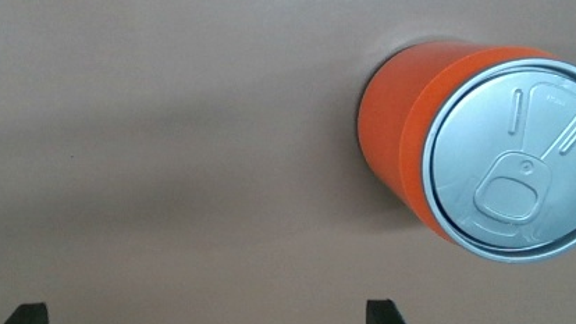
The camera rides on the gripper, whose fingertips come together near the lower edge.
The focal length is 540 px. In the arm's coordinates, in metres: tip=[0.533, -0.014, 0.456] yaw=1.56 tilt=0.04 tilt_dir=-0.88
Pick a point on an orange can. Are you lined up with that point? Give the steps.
Orange can: at (490, 152)
Spot straight below the gripper: (241, 110)
Offset right in the picture ~ 0.199 m
Offset up in the picture ~ -0.010 m
Picture right, in the arm's axes = (cos(yaw), sin(yaw)) = (cos(1.56), sin(1.56)) = (0.011, 1.000)
Picture up, in the arm's axes = (-sin(yaw), cos(yaw)) = (-1.000, 0.011)
Move = offset right * picture right + offset up * picture up = 0.199 * (0.011, 1.000) + (-0.010) * (-1.000, 0.011) = (0.012, 0.199) m
Goal = tip + move = (0.533, -0.014) + (0.012, 0.199) = (0.545, 0.185) m
Length of the move = sqrt(0.012**2 + 0.199**2) = 0.199 m
Lined up (within 0.02 m)? 0.199 >= 0.02, so no
